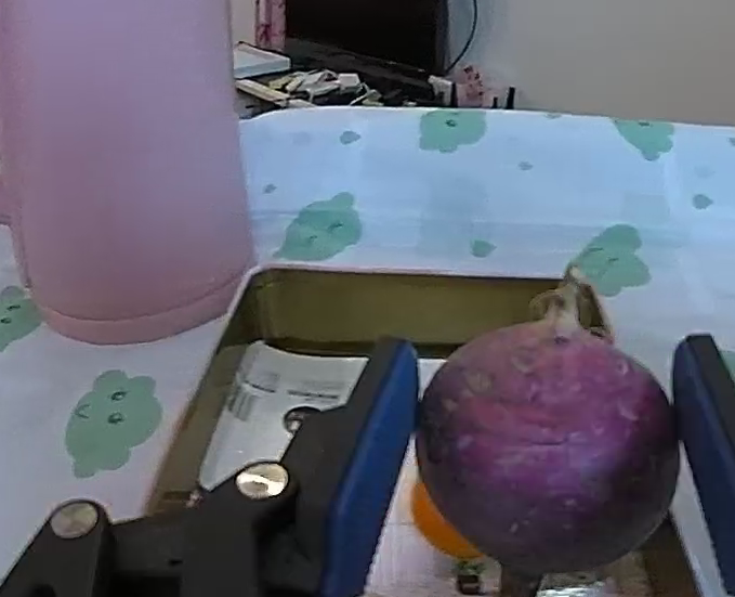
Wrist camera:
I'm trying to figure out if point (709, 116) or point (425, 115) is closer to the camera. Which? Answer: Point (425, 115) is nearer the lens.
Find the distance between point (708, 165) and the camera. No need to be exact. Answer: 39 cm.
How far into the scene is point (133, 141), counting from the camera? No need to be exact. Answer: Around 29 cm.
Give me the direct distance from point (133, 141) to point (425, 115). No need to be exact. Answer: Somewhere around 22 cm.
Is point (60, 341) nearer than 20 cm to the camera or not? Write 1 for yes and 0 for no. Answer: 0
